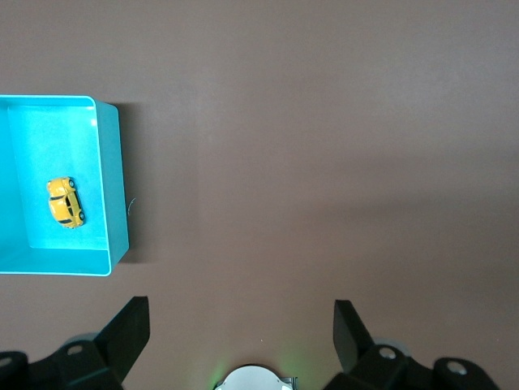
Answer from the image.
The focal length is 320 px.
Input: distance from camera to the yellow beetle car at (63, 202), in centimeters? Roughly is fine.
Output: About 63 centimeters.
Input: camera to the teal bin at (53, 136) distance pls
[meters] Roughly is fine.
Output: Around 0.63 meters.
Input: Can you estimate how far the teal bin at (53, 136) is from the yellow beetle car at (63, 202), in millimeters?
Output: I get 137 millimeters.
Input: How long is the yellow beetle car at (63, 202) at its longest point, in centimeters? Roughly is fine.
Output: I'd guess 11 centimeters.
